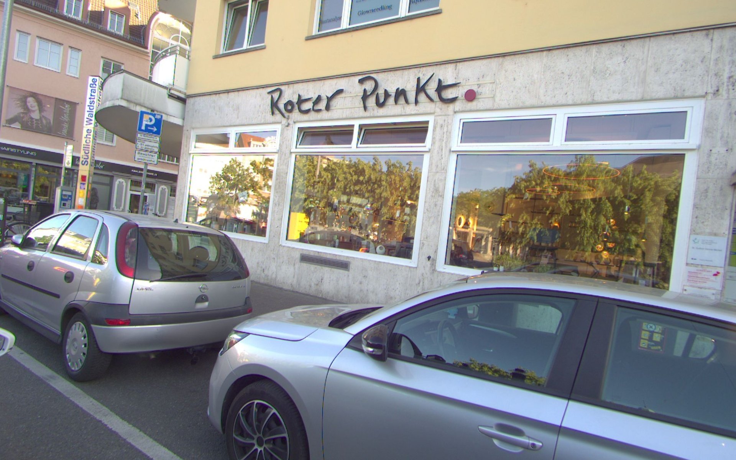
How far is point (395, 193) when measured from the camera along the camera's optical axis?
41.1 feet

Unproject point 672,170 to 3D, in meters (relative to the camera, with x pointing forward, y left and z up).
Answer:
(6.93, -5.55, 1.23)

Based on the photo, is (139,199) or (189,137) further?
(139,199)

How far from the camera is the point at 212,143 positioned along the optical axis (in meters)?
10.6

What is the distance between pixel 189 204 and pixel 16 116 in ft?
62.8

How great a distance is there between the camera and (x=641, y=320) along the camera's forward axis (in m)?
1.57

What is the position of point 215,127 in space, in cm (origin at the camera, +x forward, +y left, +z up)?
(958, 391, 276)

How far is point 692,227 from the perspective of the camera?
4.77m

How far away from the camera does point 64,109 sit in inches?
870

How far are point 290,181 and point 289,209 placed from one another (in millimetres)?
590

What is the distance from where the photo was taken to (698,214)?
4.73 metres

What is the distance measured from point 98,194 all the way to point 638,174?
1095 inches

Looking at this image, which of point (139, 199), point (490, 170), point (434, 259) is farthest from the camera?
point (139, 199)

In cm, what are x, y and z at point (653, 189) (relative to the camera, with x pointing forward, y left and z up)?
(926, -694, 120)

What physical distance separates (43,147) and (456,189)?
25566mm

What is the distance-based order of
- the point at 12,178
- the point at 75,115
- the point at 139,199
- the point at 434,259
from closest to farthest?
the point at 434,259
the point at 75,115
the point at 12,178
the point at 139,199

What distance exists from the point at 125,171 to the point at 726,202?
92.2ft

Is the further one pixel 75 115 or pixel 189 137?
pixel 75 115

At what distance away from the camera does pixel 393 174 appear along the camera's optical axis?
1216 cm

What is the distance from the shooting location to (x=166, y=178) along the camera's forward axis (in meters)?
25.6

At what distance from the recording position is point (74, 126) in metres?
22.4

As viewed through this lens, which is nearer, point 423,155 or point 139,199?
point 423,155

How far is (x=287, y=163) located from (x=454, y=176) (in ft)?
12.4
